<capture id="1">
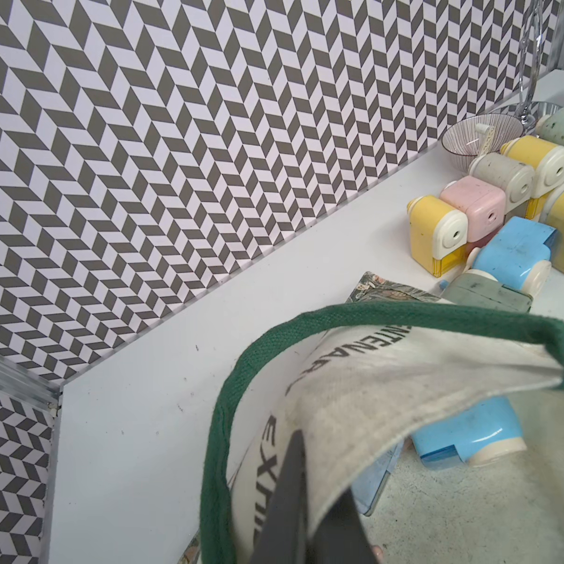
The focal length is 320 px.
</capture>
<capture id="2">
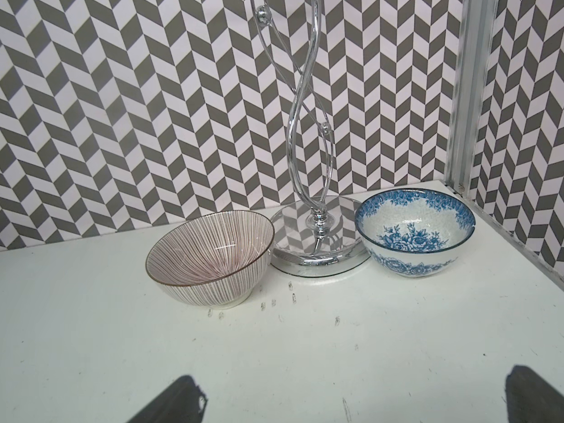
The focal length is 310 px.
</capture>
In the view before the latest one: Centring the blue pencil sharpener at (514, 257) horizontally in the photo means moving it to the left.
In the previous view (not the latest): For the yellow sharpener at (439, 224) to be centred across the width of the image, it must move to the left.
